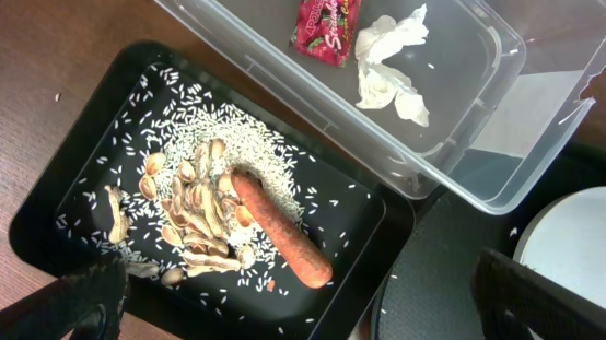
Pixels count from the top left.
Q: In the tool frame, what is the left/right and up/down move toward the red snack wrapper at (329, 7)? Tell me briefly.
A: Move the gripper 0.023 m right and 0.045 m up.
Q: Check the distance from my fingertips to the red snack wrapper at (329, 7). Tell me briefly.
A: It's 0.251 m.
